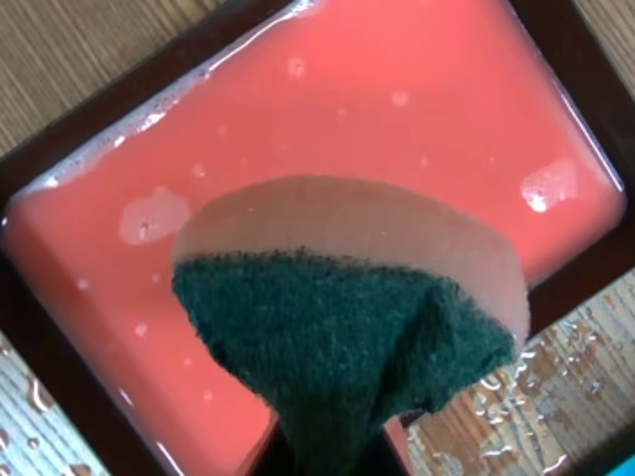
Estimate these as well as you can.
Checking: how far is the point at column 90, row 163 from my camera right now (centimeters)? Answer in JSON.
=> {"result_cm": 26}
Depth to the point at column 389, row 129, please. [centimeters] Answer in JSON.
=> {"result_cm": 27}
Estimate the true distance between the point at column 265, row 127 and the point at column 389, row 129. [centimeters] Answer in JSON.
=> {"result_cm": 6}
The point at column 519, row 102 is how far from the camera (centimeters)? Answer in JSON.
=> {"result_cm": 27}
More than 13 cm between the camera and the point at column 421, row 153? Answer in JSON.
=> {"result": true}
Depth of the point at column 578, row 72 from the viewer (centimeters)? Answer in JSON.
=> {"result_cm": 26}
